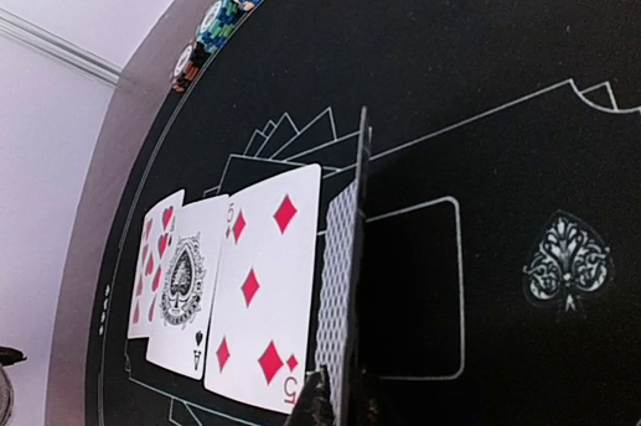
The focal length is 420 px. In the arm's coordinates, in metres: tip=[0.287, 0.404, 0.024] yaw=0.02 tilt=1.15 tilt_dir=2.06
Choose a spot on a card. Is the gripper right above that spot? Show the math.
Card: pixel (179, 328)
Going straight down, the gripper lands at: (372, 387)
Gap right in the image ~ -0.113 m
Gap up in the image ~ 0.026 m
Image right, in the arm's axes = (cos(yaw), sin(yaw)) = (cos(0.02), sin(0.02)) = (1.000, 0.020)
Image up, in the arm's axes = (-sin(yaw), cos(yaw)) = (-0.020, 1.000)
Move = gap right * image right + gap up * image up = -0.113 * (1.000, 0.020) + 0.026 * (-0.020, 1.000) = (-0.114, 0.024) m
Target = tip + move = (0.287, 0.404) + (-0.114, 0.024) = (0.173, 0.428) m
Length of the move = sqrt((-0.114)**2 + 0.024**2) = 0.116 m
Lined up (within 0.02 m)? 0.116 >= 0.02, so no
